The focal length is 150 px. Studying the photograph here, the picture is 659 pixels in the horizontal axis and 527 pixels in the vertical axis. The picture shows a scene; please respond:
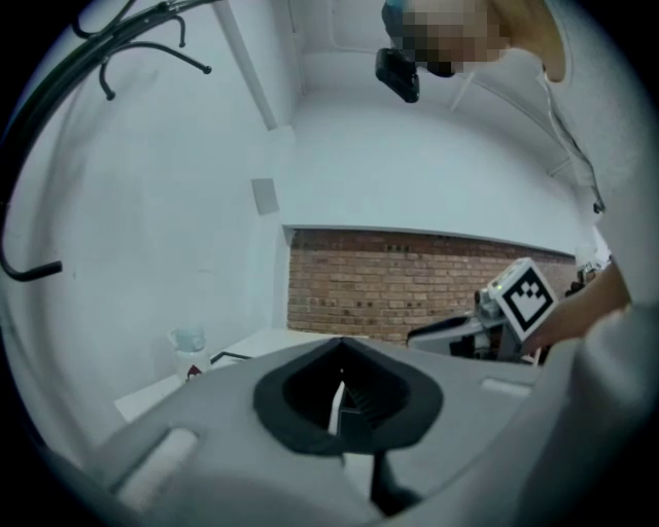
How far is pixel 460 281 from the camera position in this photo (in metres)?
0.962

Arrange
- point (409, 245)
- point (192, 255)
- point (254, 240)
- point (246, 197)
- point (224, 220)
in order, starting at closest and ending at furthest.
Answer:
1. point (192, 255)
2. point (224, 220)
3. point (246, 197)
4. point (254, 240)
5. point (409, 245)

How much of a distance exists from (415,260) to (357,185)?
639mm

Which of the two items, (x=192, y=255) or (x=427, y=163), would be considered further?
(x=427, y=163)

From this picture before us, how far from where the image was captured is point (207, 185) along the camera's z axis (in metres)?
0.472

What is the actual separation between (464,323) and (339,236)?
0.932 m

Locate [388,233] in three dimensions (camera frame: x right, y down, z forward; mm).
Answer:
(385, -196, 1039)

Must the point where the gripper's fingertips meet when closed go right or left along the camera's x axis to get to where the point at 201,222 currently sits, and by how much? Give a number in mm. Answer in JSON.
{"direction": "left", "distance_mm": 503}

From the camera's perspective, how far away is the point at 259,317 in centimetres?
80.3

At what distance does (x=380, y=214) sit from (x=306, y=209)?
45.4 cm

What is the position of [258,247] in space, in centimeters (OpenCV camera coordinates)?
(-43.7, -8.0, 85.8)

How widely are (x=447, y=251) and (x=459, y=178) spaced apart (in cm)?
58.9

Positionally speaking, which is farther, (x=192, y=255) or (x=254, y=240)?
(x=254, y=240)

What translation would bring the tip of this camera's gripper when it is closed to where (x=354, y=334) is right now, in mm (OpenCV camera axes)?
(131, 424, 843)

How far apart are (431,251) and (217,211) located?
1286 mm

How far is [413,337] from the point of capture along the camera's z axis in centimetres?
19.5

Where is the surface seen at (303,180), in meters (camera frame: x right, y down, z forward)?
(-0.200, -0.534, 0.949)

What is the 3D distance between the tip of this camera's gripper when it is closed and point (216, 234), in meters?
0.689

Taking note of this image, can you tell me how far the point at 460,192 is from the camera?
0.899m

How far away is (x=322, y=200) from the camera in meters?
0.925

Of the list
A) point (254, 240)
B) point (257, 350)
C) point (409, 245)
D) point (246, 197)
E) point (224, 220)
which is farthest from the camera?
point (409, 245)

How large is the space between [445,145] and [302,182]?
1.246 metres

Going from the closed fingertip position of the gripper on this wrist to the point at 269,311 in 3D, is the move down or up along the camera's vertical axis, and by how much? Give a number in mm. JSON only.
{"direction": "down", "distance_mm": 229}

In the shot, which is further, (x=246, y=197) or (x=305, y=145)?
(x=305, y=145)

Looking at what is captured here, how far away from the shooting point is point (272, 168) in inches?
31.06

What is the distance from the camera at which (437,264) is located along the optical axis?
0.992 metres

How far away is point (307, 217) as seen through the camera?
2.999 feet
